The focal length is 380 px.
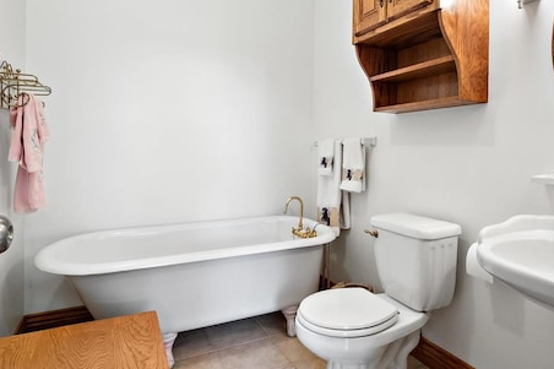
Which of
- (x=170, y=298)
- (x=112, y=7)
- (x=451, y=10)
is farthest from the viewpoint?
(x=112, y=7)

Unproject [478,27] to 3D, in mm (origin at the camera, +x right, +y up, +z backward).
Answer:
(899, 699, -1577)

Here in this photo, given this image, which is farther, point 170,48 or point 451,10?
point 170,48

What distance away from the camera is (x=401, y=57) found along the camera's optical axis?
7.20ft

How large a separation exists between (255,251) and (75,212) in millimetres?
1243

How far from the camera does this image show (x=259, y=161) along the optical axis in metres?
3.06

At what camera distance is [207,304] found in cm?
221

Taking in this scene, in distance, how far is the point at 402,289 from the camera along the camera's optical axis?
182 cm

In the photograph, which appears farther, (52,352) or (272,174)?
(272,174)

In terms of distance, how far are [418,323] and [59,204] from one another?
2.22 m

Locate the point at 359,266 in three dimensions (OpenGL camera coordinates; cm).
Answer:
(58, -56, -263)

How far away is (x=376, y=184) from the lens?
2404 millimetres

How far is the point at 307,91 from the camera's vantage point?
10.4 ft

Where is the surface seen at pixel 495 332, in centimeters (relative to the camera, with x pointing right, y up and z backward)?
(98, -66, -166)

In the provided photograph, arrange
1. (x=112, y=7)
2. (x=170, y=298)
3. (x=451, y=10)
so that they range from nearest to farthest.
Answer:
(x=451, y=10), (x=170, y=298), (x=112, y=7)

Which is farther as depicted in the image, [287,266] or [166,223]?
[166,223]

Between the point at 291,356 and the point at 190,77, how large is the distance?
1968 mm

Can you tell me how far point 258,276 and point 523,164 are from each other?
4.94 ft

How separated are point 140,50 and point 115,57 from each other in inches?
6.3

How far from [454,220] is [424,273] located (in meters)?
0.33

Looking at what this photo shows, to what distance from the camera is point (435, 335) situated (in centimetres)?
201

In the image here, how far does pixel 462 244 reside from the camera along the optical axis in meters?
1.79

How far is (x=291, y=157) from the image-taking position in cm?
317
